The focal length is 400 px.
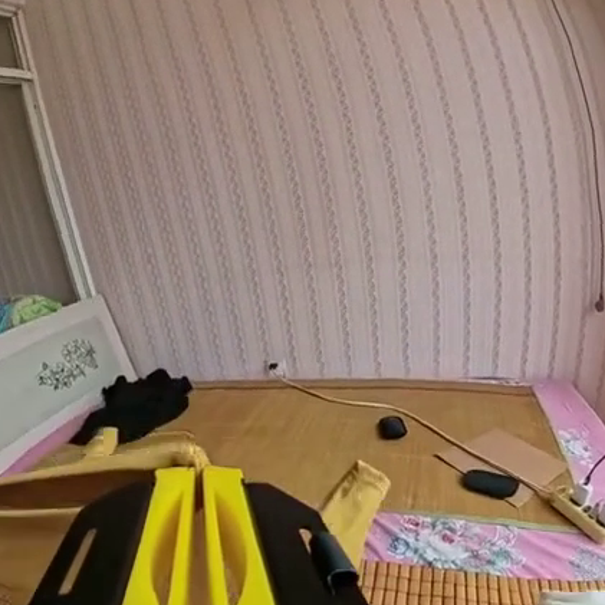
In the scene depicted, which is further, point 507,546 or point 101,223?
point 101,223

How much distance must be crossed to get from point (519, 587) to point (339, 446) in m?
0.68

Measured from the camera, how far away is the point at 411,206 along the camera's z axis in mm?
1636

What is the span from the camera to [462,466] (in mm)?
1031

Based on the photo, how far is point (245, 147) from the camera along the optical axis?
172.3 centimetres

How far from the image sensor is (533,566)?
652mm

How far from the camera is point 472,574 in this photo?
65.7 cm

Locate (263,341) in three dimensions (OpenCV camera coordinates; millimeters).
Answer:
(-176, 173, 1869)

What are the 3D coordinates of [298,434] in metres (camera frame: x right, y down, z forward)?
(-0.007, 0.425, 1.293)

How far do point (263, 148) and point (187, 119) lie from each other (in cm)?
36.4

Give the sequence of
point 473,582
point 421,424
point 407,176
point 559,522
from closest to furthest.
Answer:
point 473,582
point 559,522
point 421,424
point 407,176

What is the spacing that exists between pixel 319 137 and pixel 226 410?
1155mm

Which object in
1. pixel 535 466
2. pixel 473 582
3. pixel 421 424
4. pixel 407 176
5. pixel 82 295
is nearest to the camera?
pixel 473 582

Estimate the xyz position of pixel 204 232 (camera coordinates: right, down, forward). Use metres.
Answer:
(-0.417, -0.327, 1.832)

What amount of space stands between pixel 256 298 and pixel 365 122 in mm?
863

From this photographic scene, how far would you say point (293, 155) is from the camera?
1690 millimetres

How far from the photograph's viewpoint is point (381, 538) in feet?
2.57

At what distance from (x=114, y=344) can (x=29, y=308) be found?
480 mm

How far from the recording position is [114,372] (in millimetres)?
1891

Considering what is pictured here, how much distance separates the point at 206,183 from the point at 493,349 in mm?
1370

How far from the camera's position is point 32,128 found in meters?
1.82

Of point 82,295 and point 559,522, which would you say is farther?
point 82,295

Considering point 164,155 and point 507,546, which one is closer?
point 507,546
